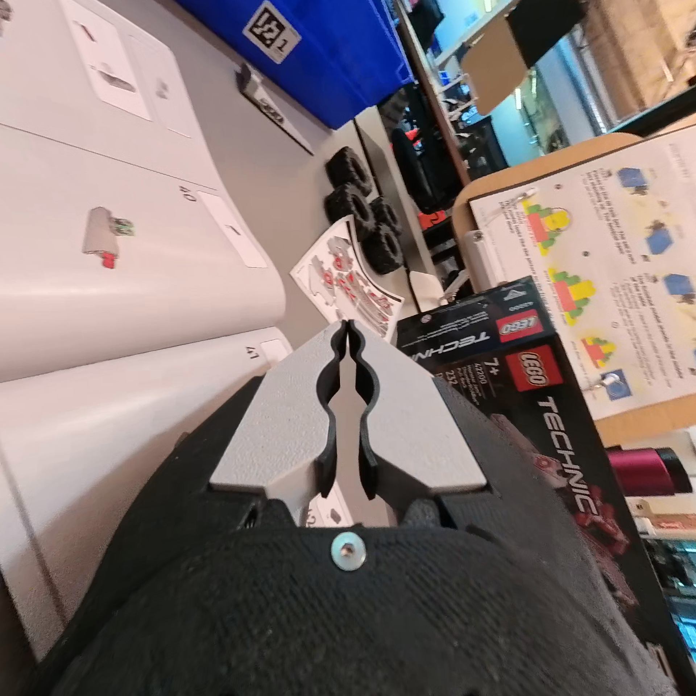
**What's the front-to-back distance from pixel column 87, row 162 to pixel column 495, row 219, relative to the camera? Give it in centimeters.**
about 22.6 cm

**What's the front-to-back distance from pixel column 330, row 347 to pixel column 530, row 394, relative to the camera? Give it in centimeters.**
about 11.3 cm

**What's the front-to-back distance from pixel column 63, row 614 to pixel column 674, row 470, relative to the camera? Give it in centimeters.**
about 28.4 cm

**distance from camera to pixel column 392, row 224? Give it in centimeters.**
about 36.2 cm

